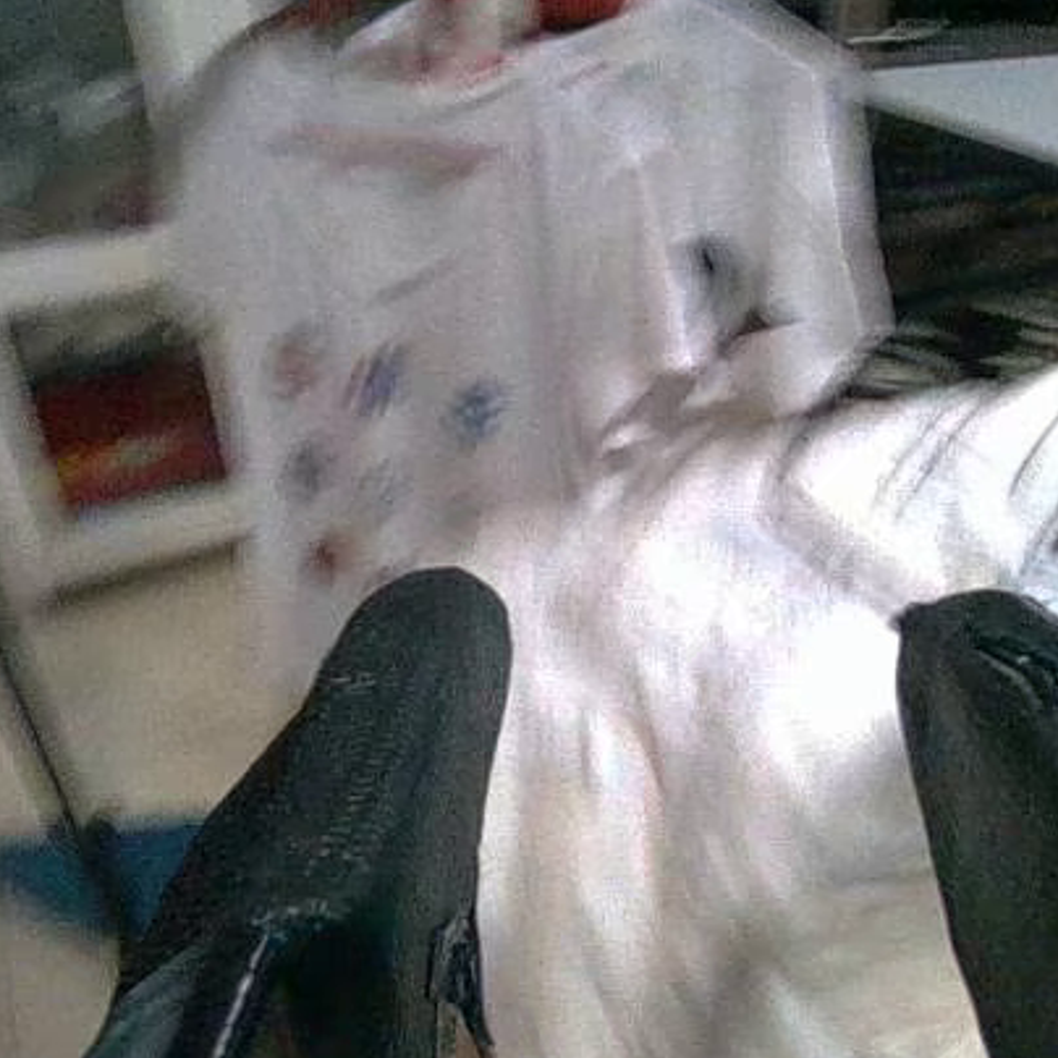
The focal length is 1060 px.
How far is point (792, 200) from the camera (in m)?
0.716
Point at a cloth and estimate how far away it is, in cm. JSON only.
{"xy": [477, 278], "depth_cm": 72.5}
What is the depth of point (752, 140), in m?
0.708
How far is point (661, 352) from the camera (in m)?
0.692
